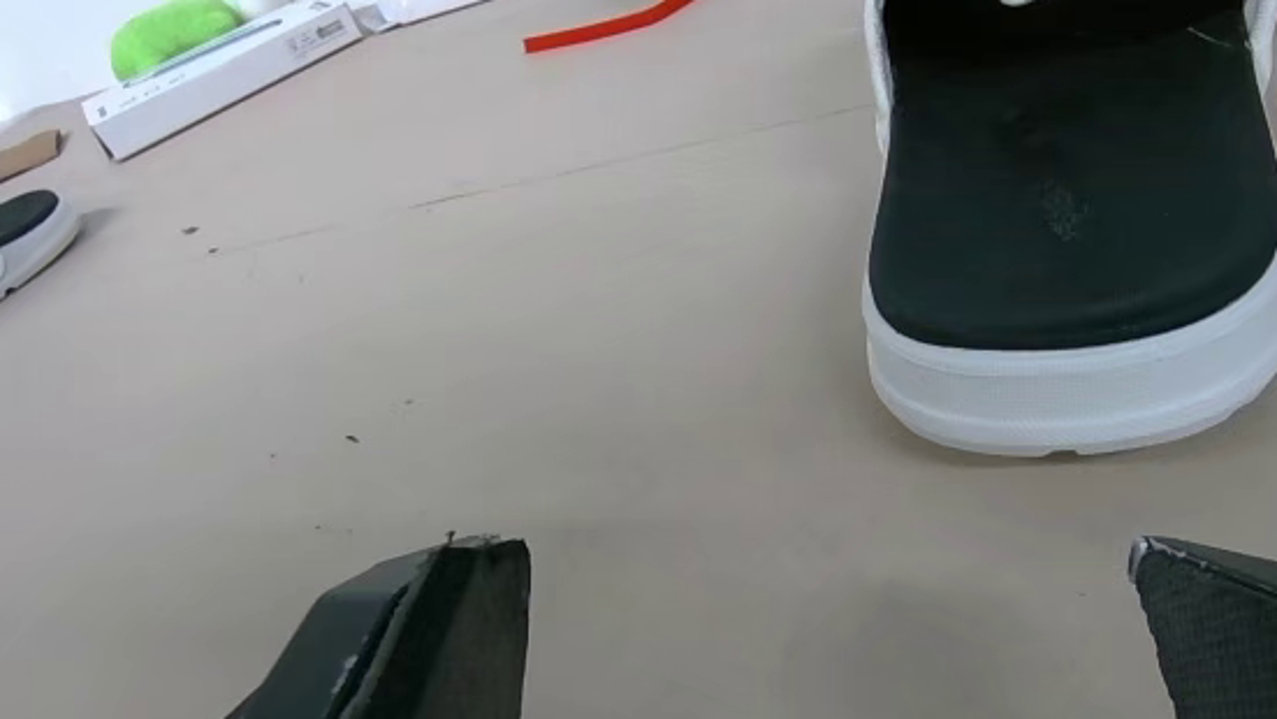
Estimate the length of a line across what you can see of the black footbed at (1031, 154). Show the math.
Actual span ≈ 7.3 cm
Edges: (885, 173), (1267, 126)
Apparent span = √((1267 - 885)² + (173 - 126)²) = 385 px
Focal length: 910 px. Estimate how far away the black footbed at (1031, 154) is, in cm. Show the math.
Depth = focal length × actual span / apparent span = 910 × 7.3 / 385 = 17.3 cm
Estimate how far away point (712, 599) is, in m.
0.158
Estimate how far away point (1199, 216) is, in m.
0.158
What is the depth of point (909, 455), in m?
0.171
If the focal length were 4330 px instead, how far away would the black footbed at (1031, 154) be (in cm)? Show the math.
Depth = focal length × actual span / apparent span = 4330 × 7.3 / 385 = 82.1 cm
